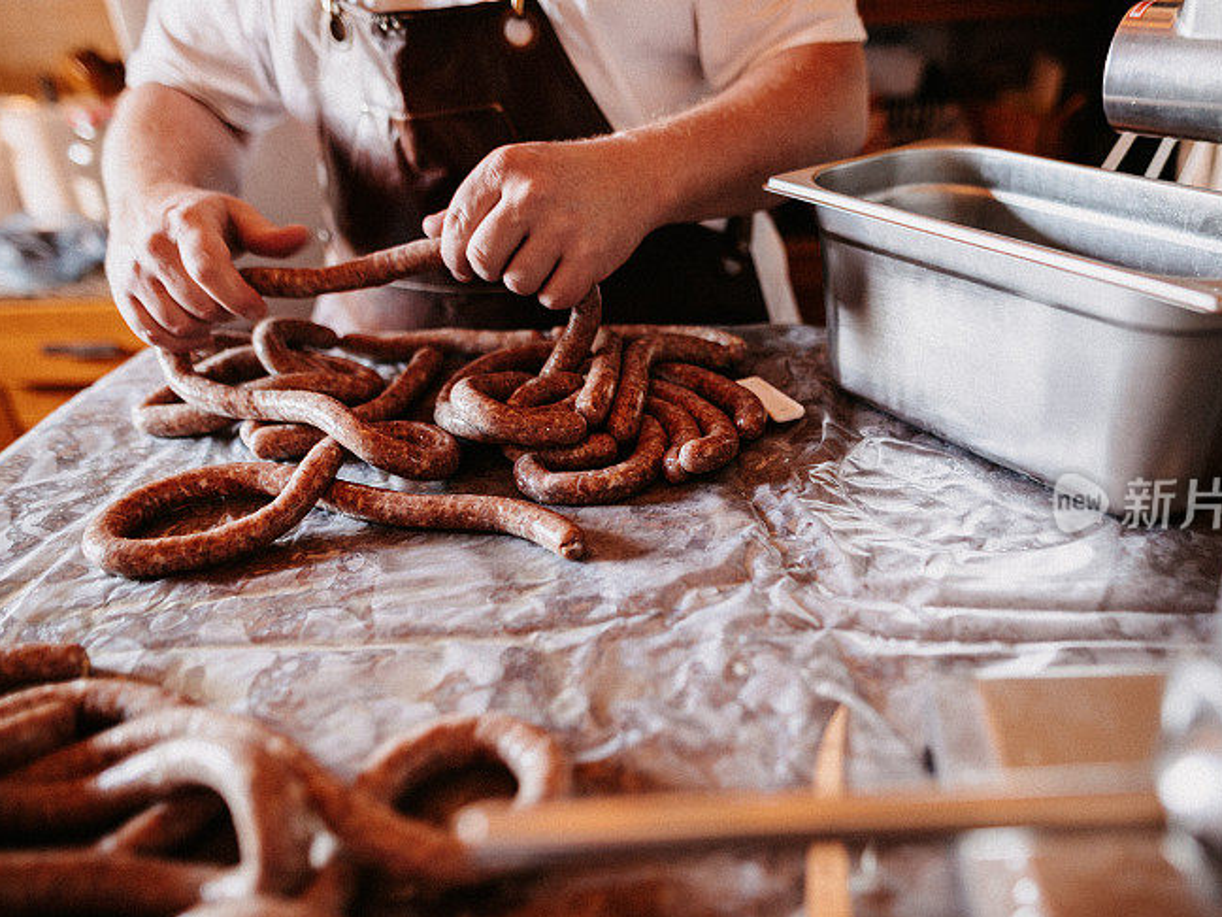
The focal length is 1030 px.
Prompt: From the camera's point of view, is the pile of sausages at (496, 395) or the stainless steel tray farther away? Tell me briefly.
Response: I'd go with the pile of sausages.

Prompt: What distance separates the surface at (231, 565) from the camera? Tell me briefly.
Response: It's 55.5 centimetres away.

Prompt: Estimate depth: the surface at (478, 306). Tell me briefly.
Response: Somewhere near 82.5 centimetres.

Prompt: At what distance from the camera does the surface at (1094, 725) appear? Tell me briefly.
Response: Estimated at 39.4 centimetres.

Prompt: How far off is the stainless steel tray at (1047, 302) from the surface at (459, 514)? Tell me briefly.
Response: About 32.8 centimetres, straight-line.

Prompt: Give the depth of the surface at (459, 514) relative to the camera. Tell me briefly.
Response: Close to 56.6 centimetres.

